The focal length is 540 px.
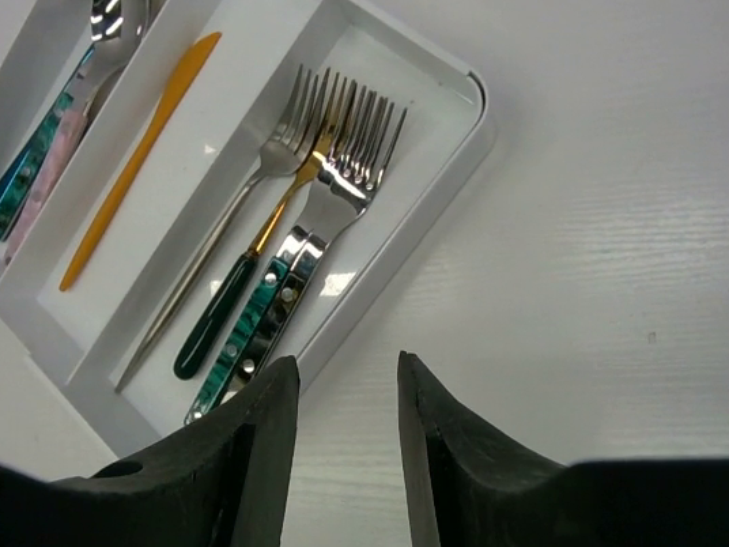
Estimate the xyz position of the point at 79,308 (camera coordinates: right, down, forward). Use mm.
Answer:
(-183, 22, 343)

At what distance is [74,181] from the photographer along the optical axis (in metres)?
0.321

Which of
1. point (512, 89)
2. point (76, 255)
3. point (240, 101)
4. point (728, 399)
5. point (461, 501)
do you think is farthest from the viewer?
point (76, 255)

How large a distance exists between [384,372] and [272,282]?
0.077 meters

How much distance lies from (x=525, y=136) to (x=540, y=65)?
0.035 m

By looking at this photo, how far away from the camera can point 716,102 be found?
243 millimetres

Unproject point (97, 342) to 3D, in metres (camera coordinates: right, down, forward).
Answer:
(-0.154, 0.040, 0.307)

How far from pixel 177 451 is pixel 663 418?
23.5 centimetres

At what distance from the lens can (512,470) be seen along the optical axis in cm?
7.0

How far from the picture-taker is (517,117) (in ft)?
0.884

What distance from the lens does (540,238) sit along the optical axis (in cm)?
26.3

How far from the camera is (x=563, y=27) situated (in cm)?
26.4

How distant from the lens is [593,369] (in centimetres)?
25.3

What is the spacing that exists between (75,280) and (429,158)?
0.783ft

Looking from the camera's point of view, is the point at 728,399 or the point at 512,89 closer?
the point at 728,399

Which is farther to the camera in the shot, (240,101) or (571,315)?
(240,101)

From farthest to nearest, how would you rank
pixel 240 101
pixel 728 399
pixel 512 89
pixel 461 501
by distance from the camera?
pixel 240 101, pixel 512 89, pixel 728 399, pixel 461 501

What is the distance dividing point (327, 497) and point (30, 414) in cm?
21.8

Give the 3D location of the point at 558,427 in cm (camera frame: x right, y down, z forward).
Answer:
(9.4, 7.5, 25.6)

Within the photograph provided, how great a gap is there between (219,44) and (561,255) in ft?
0.748

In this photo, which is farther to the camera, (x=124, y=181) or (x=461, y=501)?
(x=124, y=181)

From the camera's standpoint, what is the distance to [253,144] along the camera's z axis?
29.8 cm

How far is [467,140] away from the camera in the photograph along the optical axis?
237mm
